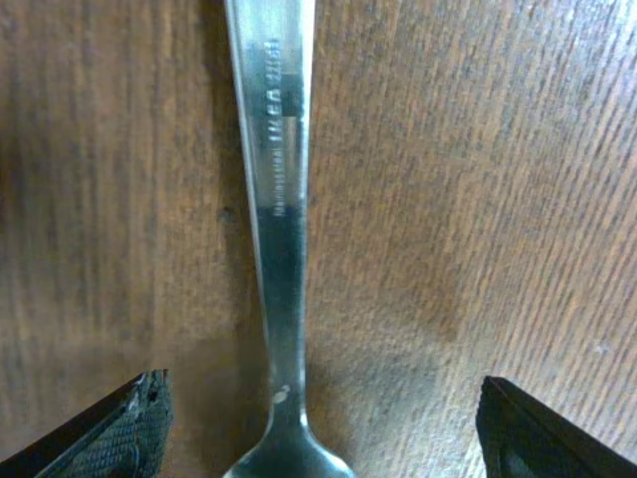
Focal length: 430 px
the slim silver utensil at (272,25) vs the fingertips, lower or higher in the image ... higher
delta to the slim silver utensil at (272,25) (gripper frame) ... 0.01 m to the left, then 0.07 m up, then 0.01 m forward
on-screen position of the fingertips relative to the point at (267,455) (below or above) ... above
